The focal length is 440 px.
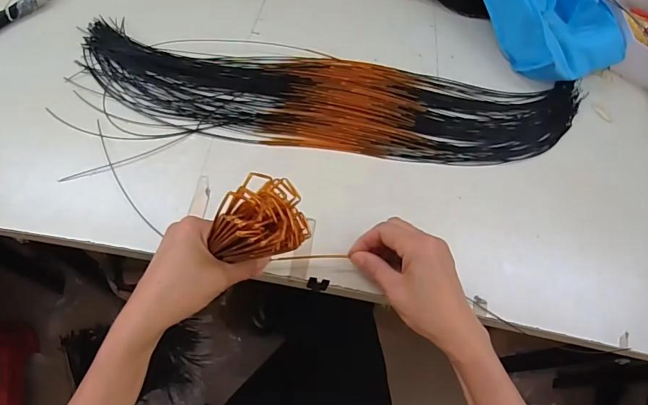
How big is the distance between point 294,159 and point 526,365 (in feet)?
3.372

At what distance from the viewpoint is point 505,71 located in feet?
1.772

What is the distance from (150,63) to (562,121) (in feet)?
1.673

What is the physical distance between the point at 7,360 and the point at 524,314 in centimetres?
110.6

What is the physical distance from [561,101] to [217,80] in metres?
0.437

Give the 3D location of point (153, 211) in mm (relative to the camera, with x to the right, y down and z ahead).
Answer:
(-162, 4, 403)

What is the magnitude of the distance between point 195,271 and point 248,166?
0.153m

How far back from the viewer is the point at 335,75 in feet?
1.588

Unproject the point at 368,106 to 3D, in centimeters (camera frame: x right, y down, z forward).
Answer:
(4.8, -10.4, 46.8)

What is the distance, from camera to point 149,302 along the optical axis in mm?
289

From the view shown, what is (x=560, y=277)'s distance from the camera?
0.421 metres

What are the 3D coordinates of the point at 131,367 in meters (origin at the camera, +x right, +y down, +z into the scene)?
(-0.143, 0.118, 0.288)

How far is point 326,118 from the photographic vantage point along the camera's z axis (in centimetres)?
45.7

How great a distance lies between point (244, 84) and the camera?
0.470m

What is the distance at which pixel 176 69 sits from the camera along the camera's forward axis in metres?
0.476

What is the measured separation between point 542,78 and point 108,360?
594mm

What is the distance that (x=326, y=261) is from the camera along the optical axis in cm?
39.7

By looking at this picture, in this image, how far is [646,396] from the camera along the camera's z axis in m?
1.114
